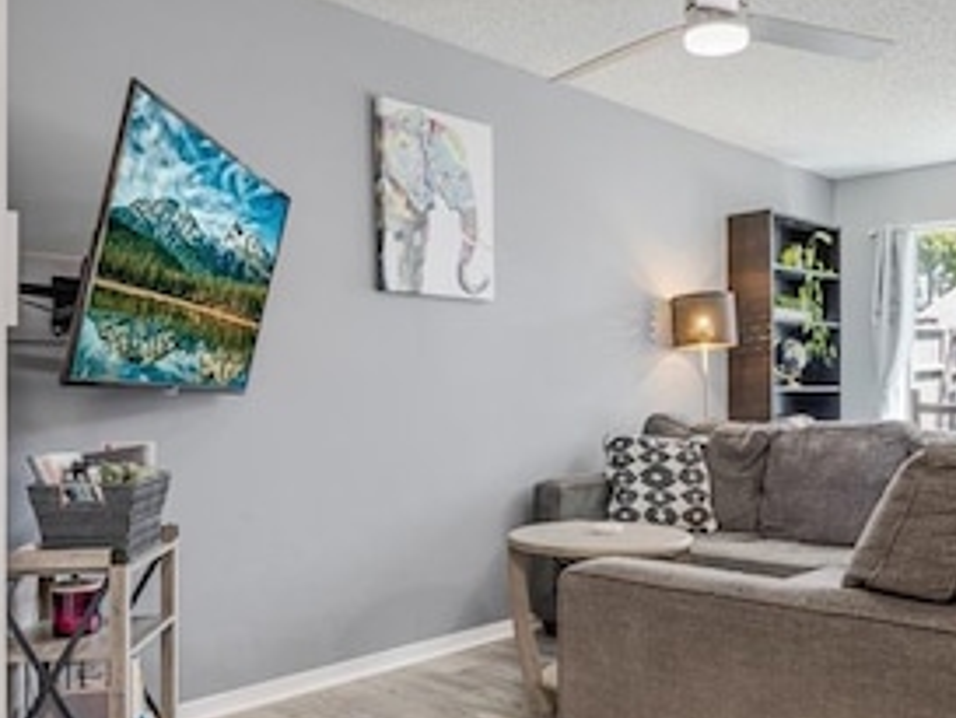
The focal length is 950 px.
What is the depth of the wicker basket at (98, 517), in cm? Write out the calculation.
Endpoints: (28, 498), (169, 484)
Actual size ≈ 34.6 cm
Size in pixels = √((169 − 28)² + (498 − 484)²) = 142 px
Depth = focal length × actual size ÷ size in pixels = 950 × 34.6 ÷ 142 = 231.5 cm
